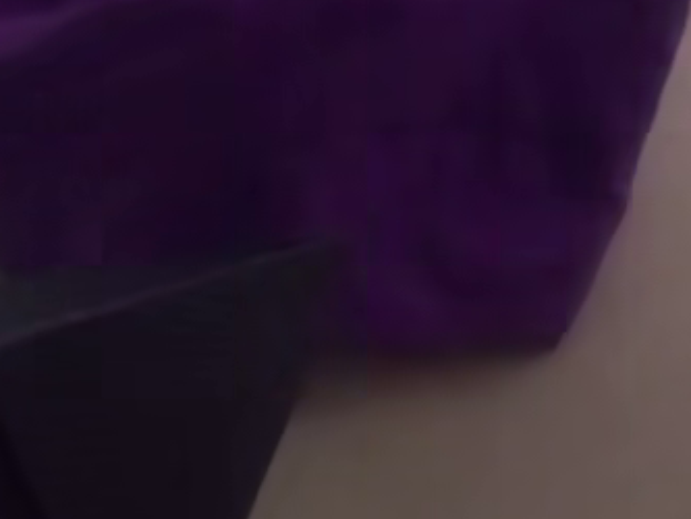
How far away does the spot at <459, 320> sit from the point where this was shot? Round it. approx. 21 centimetres
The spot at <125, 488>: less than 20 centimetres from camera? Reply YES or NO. YES
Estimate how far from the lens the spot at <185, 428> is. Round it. approx. 8 centimetres
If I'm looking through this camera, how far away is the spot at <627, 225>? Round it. approx. 22 centimetres
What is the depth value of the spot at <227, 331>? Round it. approx. 9 centimetres
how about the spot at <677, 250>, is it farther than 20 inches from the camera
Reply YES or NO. NO
